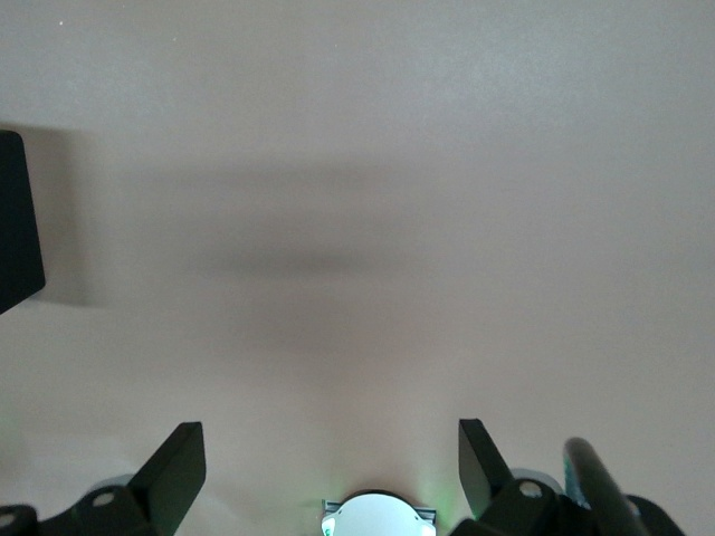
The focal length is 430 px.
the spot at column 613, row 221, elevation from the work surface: 0.000 m.
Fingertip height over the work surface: 0.408 m.
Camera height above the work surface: 0.541 m.
